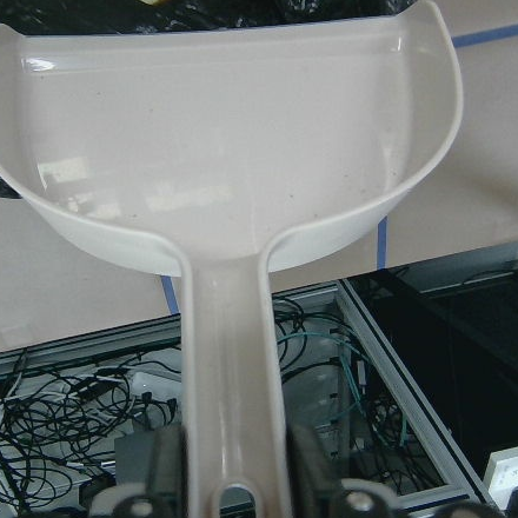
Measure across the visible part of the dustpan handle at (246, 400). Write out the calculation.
Actual size ≈ 2.8 cm
Endpoints: (184, 403), (281, 399)
Size in the image = √((281 - 184)² + (403 - 399)²) = 97 px
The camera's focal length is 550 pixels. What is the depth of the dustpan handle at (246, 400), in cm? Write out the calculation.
Depth = focal length × actual size / size in the image = 550 × 2.8 / 97 = 15.9 cm
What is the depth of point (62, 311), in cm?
58.9
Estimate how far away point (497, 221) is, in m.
0.60
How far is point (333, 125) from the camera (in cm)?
26.2
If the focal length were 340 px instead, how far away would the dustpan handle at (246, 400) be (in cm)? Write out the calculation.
Depth = focal length × actual size / size in the image = 340 × 2.8 / 97 = 9.8 cm
